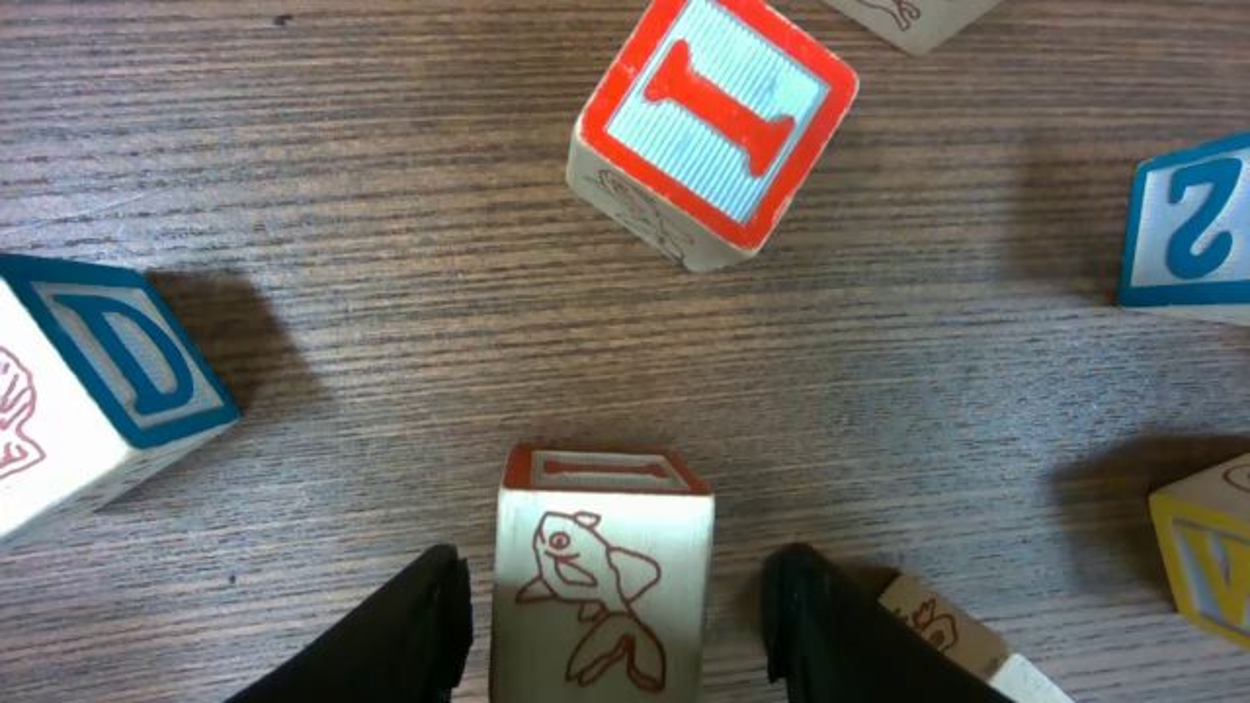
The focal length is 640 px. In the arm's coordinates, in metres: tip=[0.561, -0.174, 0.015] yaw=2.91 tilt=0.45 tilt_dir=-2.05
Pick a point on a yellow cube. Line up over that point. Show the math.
Yellow cube: pixel (1200, 508)
Going straight down, the gripper lands at: (620, 577)
Offset right in the image ~ 0.110 m
Offset up in the image ~ 0.005 m
Image right, in the arm's axes = (cos(yaw), sin(yaw)) = (cos(2.91), sin(2.91)) = (-0.973, 0.230)
Image up, in the arm's axes = (-sin(yaw), cos(yaw)) = (-0.230, -0.973)
Move = offset right * image right + offset up * image up = 0.110 * (-0.973, 0.230) + 0.005 * (-0.230, -0.973) = (-0.108, 0.020) m
Goal = tip + move = (0.561, -0.174) + (-0.108, 0.020) = (0.453, -0.154) m
Length of the move = sqrt((-0.108)**2 + 0.020**2) = 0.110 m
Lined up already (within 0.02 m)? 0.110 >= 0.02, so no
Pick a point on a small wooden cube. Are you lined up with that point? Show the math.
Small wooden cube: pixel (606, 514)
Going straight down, the gripper lands at: (620, 577)
Offset right in the image ~ -0.003 m
Offset up in the image ~ 0.012 m
Image right, in the arm's axes = (cos(yaw), sin(yaw)) = (cos(2.91), sin(2.91)) = (-0.973, 0.230)
Image up, in the arm's axes = (-sin(yaw), cos(yaw)) = (-0.230, -0.973)
Move = offset right * image right + offset up * image up = -0.003 * (-0.973, 0.230) + 0.012 * (-0.230, -0.973) = (0.000, -0.012) m
Goal = tip + move = (0.561, -0.174) + (0.000, -0.012) = (0.561, -0.186) m
Length of the move = sqrt(0.000**2 + (-0.012)**2) = 0.012 m
Lined up (within 0.02 m)? 0.012 < 0.02, so yes
